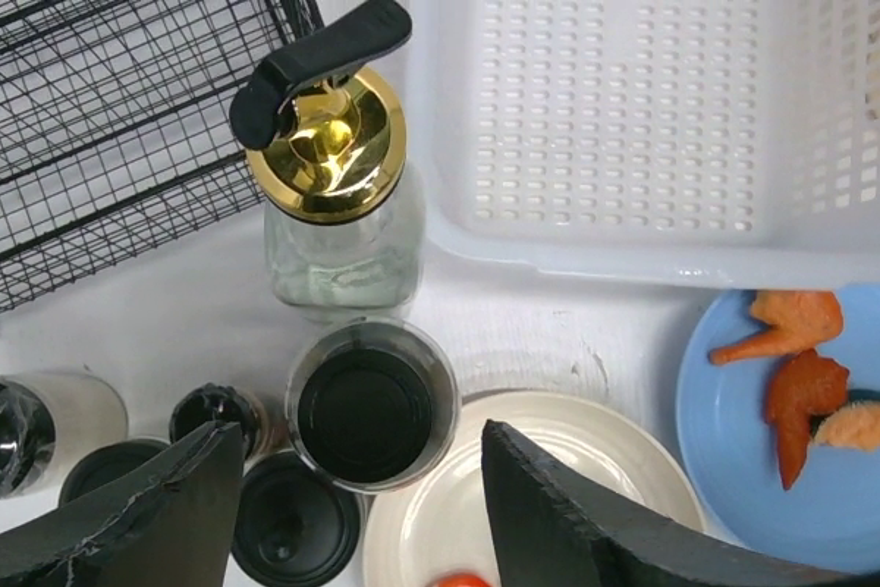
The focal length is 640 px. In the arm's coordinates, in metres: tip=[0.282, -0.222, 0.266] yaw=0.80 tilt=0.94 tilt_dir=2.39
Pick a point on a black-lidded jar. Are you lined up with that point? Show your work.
Black-lidded jar: at (370, 396)
Going straight down, the gripper lands at: (359, 437)
Offset right in the image ≈ 0.002 m
Offset up in the image ≈ 0.009 m
Image right, in the arm's axes = (cos(yaw), sin(yaw)) = (cos(0.80), sin(0.80)) = (0.697, 0.717)
Image up, in the arm's axes = (-sin(yaw), cos(yaw)) = (-0.717, 0.697)
Move = offset right * image right + offset up * image up = 0.002 * (0.697, 0.717) + 0.009 * (-0.717, 0.697) = (-0.005, 0.008) m
Target = tip + move = (0.282, -0.222) + (-0.005, 0.008) = (0.277, -0.214) m
Length of the move = sqrt((-0.005)^2 + 0.008^2) = 0.009 m
Lined up (within 0.02 m)? 0.009 < 0.02, so yes
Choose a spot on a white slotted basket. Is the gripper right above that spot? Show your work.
White slotted basket: at (675, 132)
Going straight down, the gripper lands at: (359, 437)
Offset right in the image ≈ 0.186 m
Offset up in the image ≈ 0.175 m
Image right, in the arm's axes = (cos(yaw), sin(yaw)) = (cos(0.80), sin(0.80)) = (0.697, 0.717)
Image up, in the arm's axes = (-sin(yaw), cos(yaw)) = (-0.717, 0.697)
Move = offset right * image right + offset up * image up = 0.186 * (0.697, 0.717) + 0.175 * (-0.717, 0.697) = (0.004, 0.255) m
Target = tip + move = (0.282, -0.222) + (0.004, 0.255) = (0.286, 0.033) m
Length of the move = sqrt(0.004^2 + 0.255^2) = 0.255 m
Lined up (within 0.02 m)? 0.255 >= 0.02, so no
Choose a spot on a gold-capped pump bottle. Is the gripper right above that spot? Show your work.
Gold-capped pump bottle: at (330, 191)
Going straight down, the gripper lands at: (359, 437)
Offset right in the image ≈ -0.006 m
Offset up in the image ≈ 0.052 m
Image right, in the arm's axes = (cos(yaw), sin(yaw)) = (cos(0.80), sin(0.80)) = (0.697, 0.717)
Image up, in the arm's axes = (-sin(yaw), cos(yaw)) = (-0.717, 0.697)
Move = offset right * image right + offset up * image up = -0.006 * (0.697, 0.717) + 0.052 * (-0.717, 0.697) = (-0.041, 0.032) m
Target = tip + move = (0.282, -0.222) + (-0.041, 0.032) = (0.241, -0.190) m
Length of the move = sqrt((-0.041)^2 + 0.032^2) = 0.052 m
Lined up (within 0.02 m)? 0.052 >= 0.02, so no
